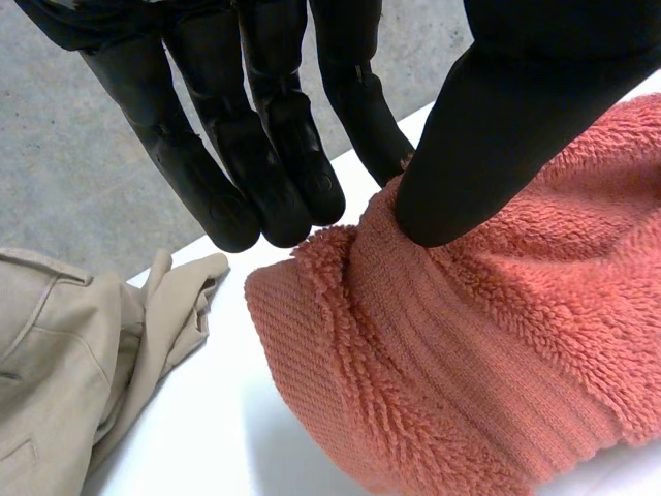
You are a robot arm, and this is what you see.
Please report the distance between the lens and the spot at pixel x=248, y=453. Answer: Roughly 203mm from the viewpoint.
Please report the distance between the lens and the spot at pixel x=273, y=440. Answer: Roughly 203mm from the viewpoint.
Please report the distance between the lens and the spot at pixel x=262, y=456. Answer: Roughly 198mm from the viewpoint.
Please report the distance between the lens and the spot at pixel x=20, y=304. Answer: Roughly 210mm from the viewpoint.
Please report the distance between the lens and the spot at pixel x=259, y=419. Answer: Roughly 219mm from the viewpoint.
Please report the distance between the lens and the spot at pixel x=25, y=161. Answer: Roughly 499mm from the viewpoint.
